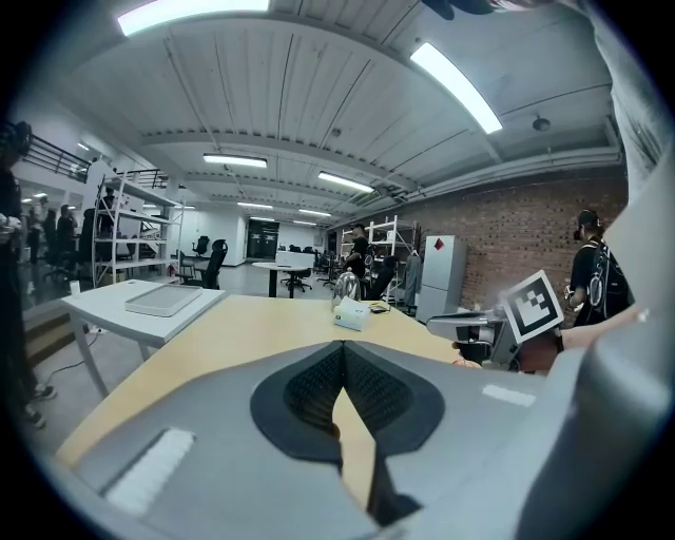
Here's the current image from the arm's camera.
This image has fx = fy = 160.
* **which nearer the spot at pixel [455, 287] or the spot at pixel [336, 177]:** the spot at pixel [455, 287]
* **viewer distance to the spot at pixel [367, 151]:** 2.4 m
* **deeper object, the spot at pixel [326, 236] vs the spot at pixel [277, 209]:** the spot at pixel [326, 236]
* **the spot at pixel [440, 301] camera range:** 2.2 m
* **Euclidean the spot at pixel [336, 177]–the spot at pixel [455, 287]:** 2.8 m
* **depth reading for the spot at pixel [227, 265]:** 4.8 m
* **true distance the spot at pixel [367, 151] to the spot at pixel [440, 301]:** 2.7 m
